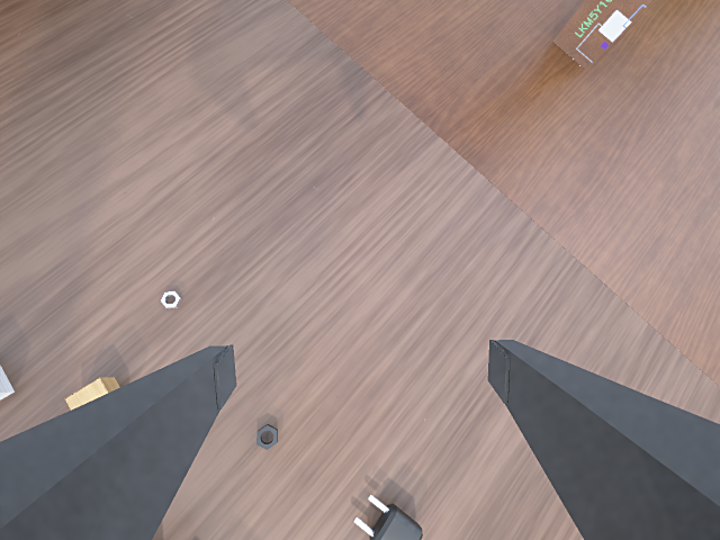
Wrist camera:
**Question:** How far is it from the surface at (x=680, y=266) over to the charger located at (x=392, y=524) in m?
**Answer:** 1.535 meters

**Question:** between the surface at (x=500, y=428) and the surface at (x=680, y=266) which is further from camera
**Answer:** the surface at (x=680, y=266)

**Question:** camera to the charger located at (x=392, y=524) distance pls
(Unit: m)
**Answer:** 0.295 meters

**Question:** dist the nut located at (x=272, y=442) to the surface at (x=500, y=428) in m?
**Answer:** 0.200 meters

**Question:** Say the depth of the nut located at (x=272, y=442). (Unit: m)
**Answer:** 0.308 meters

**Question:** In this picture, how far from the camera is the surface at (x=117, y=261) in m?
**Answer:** 0.332 meters

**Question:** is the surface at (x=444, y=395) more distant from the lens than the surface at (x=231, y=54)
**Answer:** no

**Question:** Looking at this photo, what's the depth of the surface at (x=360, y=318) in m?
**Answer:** 0.354 meters

